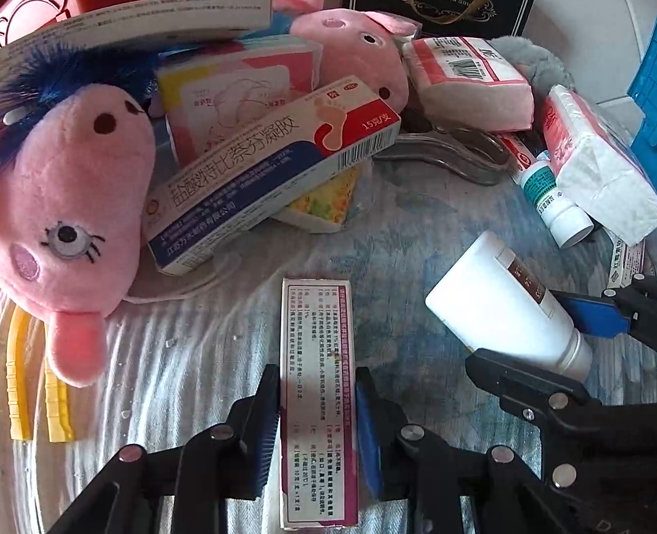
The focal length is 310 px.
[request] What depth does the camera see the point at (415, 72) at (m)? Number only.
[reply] 0.185
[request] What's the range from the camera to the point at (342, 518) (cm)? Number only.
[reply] 7.9
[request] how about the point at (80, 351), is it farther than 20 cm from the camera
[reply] no
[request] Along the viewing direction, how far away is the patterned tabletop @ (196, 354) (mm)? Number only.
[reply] 120
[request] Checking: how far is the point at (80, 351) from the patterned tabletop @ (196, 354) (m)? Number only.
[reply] 0.053
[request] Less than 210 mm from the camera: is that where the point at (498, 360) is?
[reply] yes
